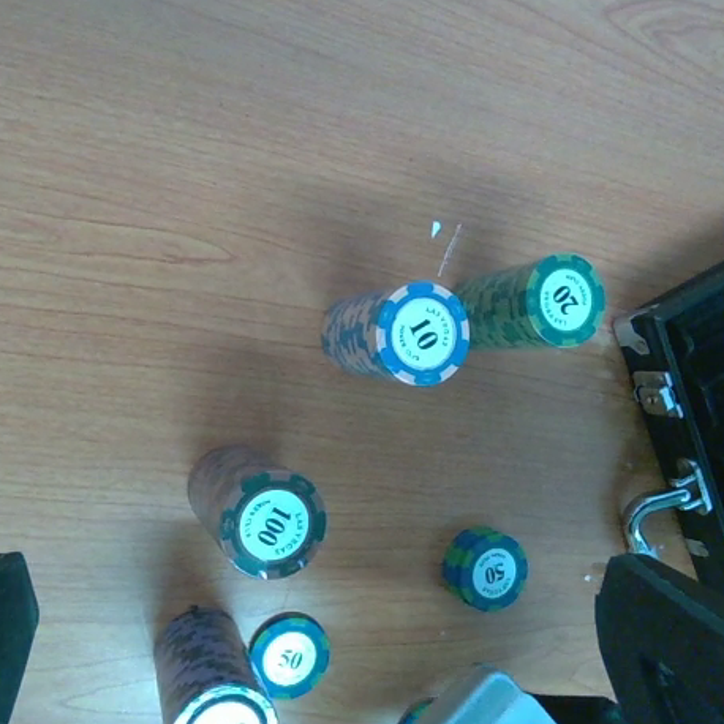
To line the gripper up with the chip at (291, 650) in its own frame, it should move 1 centimetre left and 17 centimetres down.
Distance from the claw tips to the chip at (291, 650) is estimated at 22 centimetres.
